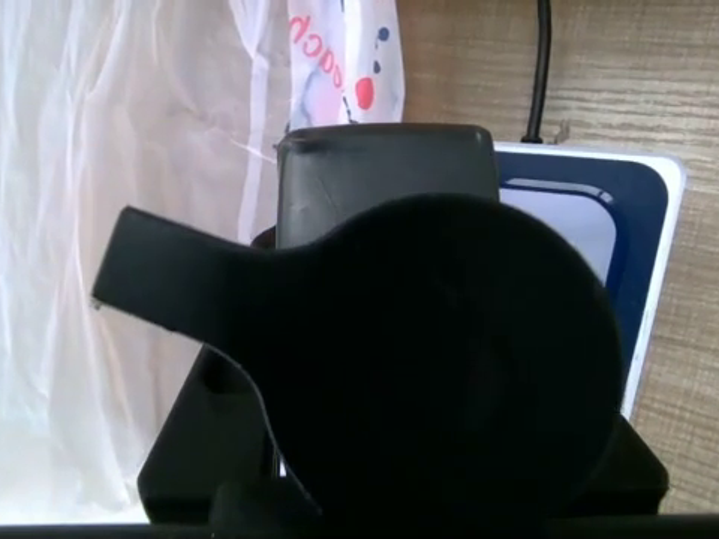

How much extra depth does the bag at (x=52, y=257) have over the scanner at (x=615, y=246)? 96mm
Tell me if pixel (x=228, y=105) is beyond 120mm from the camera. yes
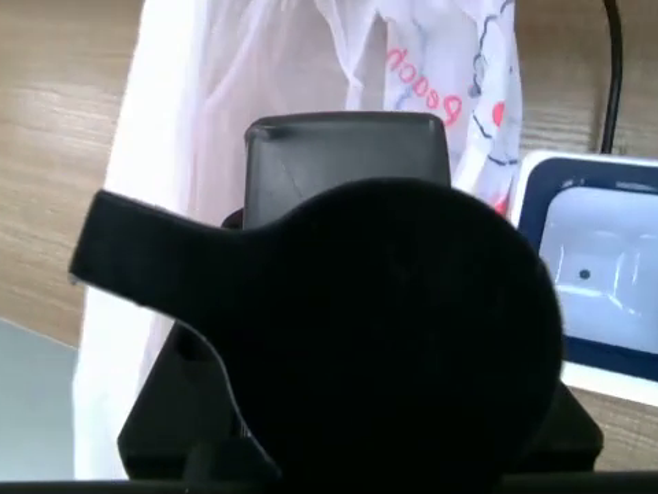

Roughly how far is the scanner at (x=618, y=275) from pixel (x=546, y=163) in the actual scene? 59mm
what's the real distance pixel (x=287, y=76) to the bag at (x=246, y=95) 35mm
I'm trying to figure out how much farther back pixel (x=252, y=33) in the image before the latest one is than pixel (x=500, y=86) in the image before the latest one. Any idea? 40mm
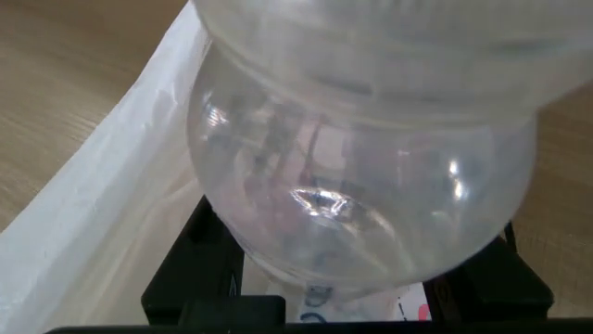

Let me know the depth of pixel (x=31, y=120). 301mm
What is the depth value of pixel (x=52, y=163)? 274mm
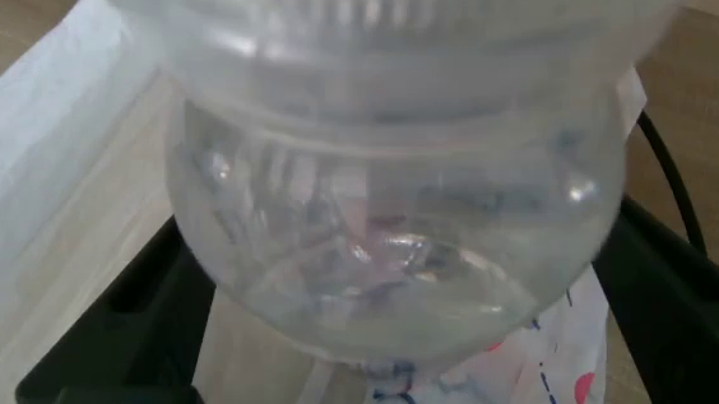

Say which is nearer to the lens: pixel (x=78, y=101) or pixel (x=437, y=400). pixel (x=437, y=400)
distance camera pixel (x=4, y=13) 317mm
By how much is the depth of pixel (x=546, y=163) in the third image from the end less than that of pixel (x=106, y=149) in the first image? 51mm
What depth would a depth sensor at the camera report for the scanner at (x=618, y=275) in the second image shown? 211mm
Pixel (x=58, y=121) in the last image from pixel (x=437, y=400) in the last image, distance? 276mm
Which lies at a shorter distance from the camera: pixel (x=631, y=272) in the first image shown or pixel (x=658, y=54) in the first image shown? pixel (x=631, y=272) in the first image shown
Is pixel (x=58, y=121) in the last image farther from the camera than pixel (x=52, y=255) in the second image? no
